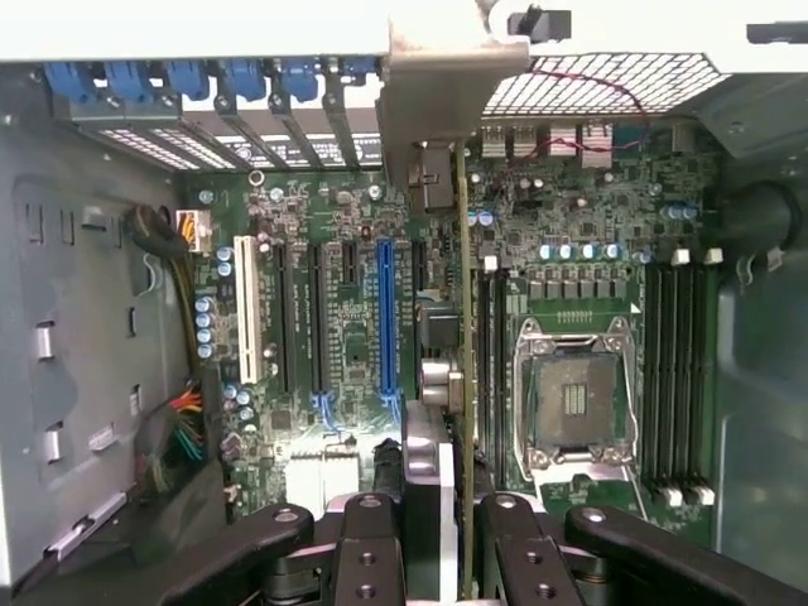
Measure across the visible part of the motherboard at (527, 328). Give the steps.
Actual size ≈ 31.6 cm
Endpoints: (196, 317), (713, 335)
Apparent size = √((713 - 196)² + (335 - 317)²) = 517 px
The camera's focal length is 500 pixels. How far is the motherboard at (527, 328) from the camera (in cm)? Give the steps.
Distance from the camera = focal length × actual size / apparent size = 500 × 31.6 / 517 = 30.6 cm
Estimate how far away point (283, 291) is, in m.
0.298
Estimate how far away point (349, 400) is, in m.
0.304
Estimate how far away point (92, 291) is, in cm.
21.1
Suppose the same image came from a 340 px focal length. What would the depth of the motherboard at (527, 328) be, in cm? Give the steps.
Distance from the camera = focal length × actual size / apparent size = 340 × 31.6 / 517 = 20.8 cm
